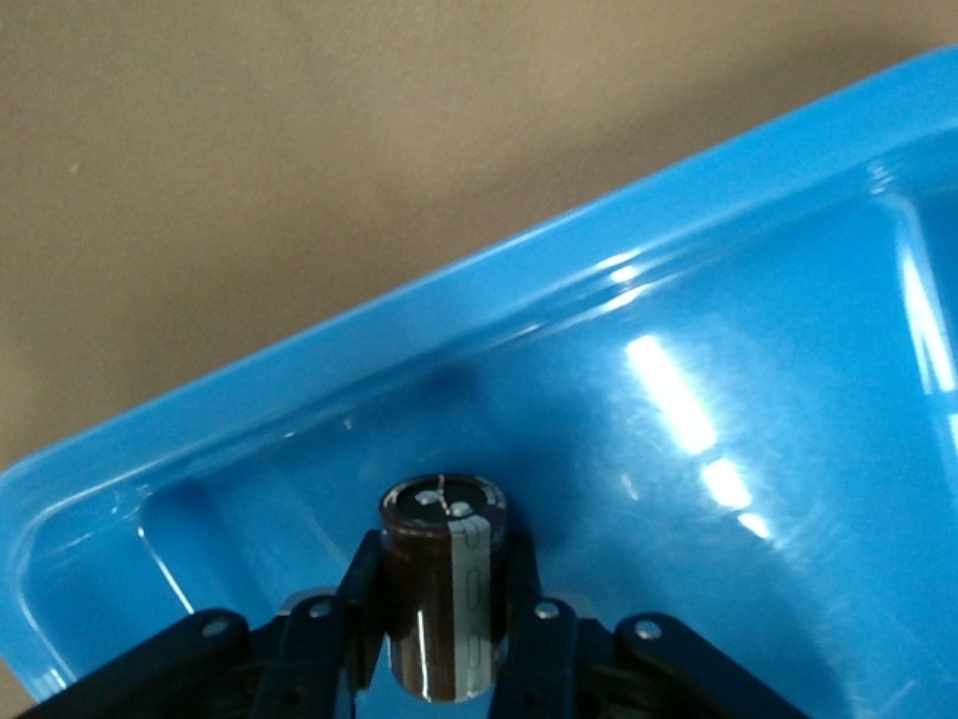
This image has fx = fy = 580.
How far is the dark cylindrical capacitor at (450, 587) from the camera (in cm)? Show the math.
Real size ≈ 2.6 cm
Edges: (389, 587), (503, 587)
Size in pixels = 503 - 389 = 114 px
Distance from the camera = focal length * real size / size in pixels = 580 * 2.6 / 114 = 13.2 cm
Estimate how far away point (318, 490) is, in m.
0.153
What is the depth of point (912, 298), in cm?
13.9
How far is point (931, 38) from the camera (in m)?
0.126
